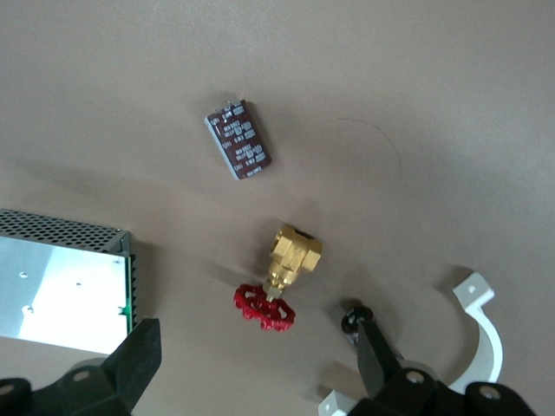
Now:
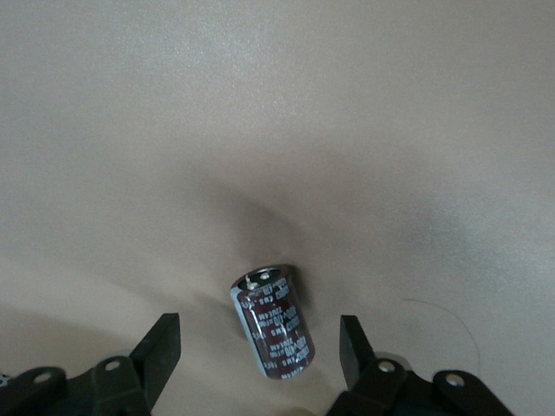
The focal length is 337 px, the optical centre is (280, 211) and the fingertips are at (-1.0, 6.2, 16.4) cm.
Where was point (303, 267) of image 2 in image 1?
[258, 103]
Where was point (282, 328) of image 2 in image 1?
[241, 136]
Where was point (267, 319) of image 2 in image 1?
[230, 130]
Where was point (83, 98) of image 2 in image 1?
out of view
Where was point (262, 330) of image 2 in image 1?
[227, 140]
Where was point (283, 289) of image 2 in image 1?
[238, 107]
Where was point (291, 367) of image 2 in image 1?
[253, 166]
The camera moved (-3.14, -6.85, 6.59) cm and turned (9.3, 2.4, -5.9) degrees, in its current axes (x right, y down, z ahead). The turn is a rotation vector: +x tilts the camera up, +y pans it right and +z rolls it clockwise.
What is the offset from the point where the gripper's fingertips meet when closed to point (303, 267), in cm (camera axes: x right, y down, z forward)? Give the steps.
Match in image 1: (258, 103)
Lens distortion: small
Without the rotation = (258, 103) rotated by (-9.3, -2.4, 5.9) degrees = (253, 158)
Parallax in y = 158 - 267 = -109 px
Pixels from centre = 158 - 211 = -53 px
Depth = (focal length * move down - pixels from centre * move ahead) / parallax = (337 * (-6.85) - (-53) * 6.59) / (-109) = (-2308.45 - (-349.27)) / (-109) = -1959.18 / (-109) = 18.0 cm
Right of the camera = (x - centre x) * depth / focal length = (303 - 280) * 18.0 / 337 = 1.2 cm
Down from the camera = (y - centre y) * depth / focal length = (267 - 211) * 18.0 / 337 = 3.0 cm
Offset = (right, down, depth) - fingertips = (1.2, 3.0, 18.0) - (-1.0, 6.2, 16.4) = (2.2, -3.2, 1.6) cm
Between the fingers? no
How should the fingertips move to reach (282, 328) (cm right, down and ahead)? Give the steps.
Match in image 1: (241, 136)
Lens distortion: small
Without the rotation = (241, 136) rotated by (-9.3, -2.4, 5.9) degrees = (233, 187)
Parallax in y = 187 - 328 = -141 px
Pixels from centre = 187 - 211 = -24 px
Depth = (focal length * move down - pixels from centre * move ahead) / parallax = (337 * (-6.85) - (-24) * 6.59) / (-141) = (-2308.45 - (-158.16)) / (-141) = -2150.29 / (-141) = 15.3 cm
Right of the camera = (x - centre x) * depth / focal length = (282 - 280) * 15.3 / 337 = 0.1 cm
Down from the camera = (y - centre y) * depth / focal length = (328 - 211) * 15.3 / 337 = 5.3 cm
Offset = (right, down, depth) - fingertips = (0.1, 5.3, 15.3) - (-1.0, 6.2, 16.4) = (1.1, -0.9, -1.1) cm
Between the fingers? maybe
